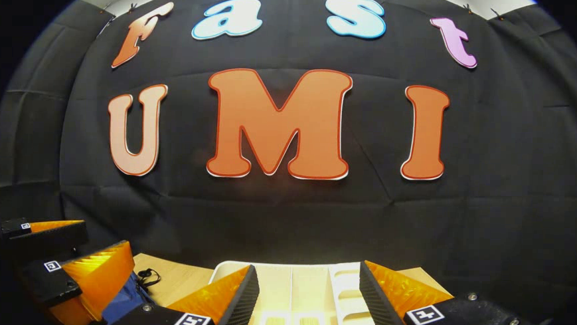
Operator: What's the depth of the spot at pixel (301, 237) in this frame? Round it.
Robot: 22 inches.
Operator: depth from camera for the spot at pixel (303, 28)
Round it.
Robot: 19 inches.
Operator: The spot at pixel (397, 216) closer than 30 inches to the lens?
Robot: Yes.
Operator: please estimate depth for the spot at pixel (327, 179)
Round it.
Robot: 20 inches.
